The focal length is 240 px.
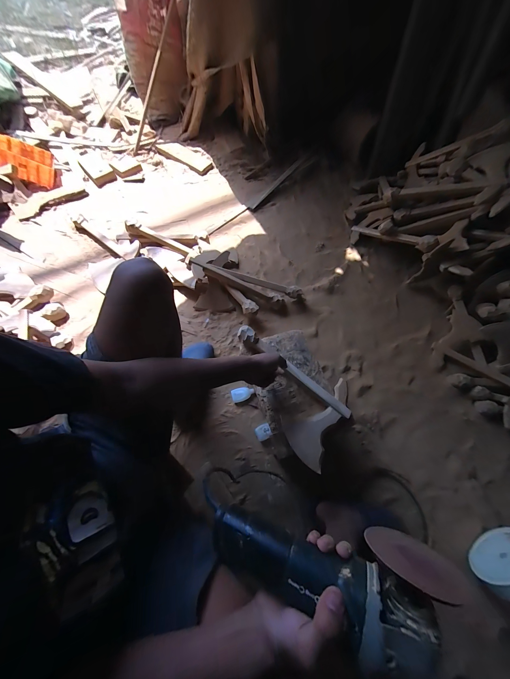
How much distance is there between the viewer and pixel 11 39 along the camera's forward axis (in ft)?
4.896

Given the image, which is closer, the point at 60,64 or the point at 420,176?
the point at 420,176

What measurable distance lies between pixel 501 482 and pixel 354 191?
4.545 ft

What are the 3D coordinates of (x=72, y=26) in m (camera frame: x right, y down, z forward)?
(-1.177, -2.027, 1.549)

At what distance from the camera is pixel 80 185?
3.638 feet

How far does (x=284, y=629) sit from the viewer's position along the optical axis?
258 mm

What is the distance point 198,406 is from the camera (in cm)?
77.8

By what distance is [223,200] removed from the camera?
114.5cm

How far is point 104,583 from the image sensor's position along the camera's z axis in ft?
0.858

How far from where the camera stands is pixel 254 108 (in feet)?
3.574

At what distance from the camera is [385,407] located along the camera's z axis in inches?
33.76

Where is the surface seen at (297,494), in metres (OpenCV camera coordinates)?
(0.137, 0.498, 0.768)

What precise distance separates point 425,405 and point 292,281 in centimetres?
69.6

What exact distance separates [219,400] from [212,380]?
13.34 inches

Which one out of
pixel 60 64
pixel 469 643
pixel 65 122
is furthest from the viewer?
pixel 60 64

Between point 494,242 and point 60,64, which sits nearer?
point 494,242

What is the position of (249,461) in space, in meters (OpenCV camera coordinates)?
(-0.018, 0.377, 0.742)

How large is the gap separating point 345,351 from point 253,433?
46.4 cm

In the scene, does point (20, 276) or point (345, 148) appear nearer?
point (20, 276)

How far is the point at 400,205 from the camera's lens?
3.341 feet

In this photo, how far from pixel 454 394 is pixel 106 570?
1088 millimetres

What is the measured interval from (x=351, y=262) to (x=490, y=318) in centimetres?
53.4

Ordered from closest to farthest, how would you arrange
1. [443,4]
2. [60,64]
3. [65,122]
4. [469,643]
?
[469,643]
[443,4]
[65,122]
[60,64]
